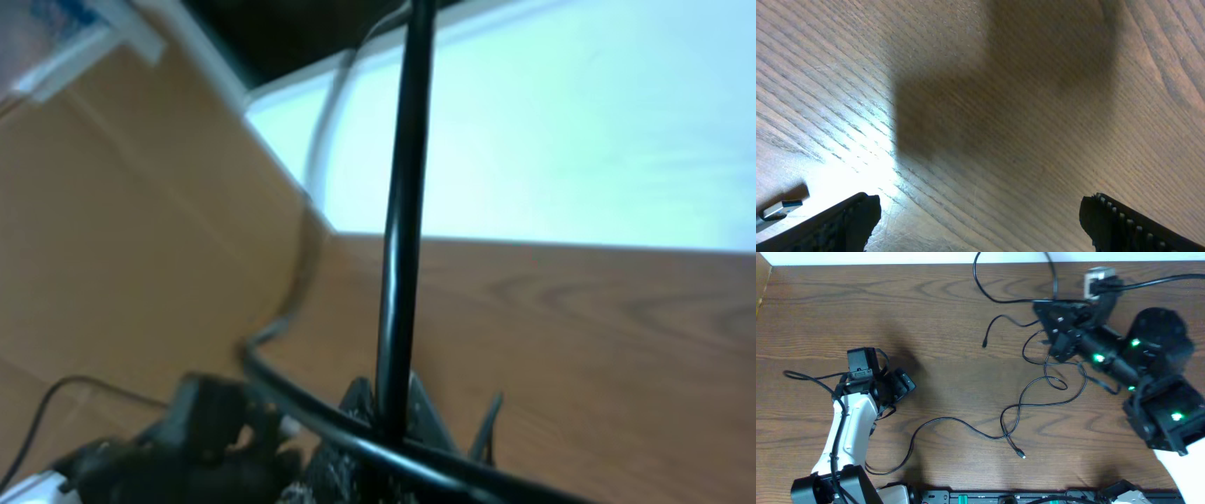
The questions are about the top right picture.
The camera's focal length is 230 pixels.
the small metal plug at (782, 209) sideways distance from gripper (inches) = 4.7 left
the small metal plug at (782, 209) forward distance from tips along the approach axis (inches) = 1.1
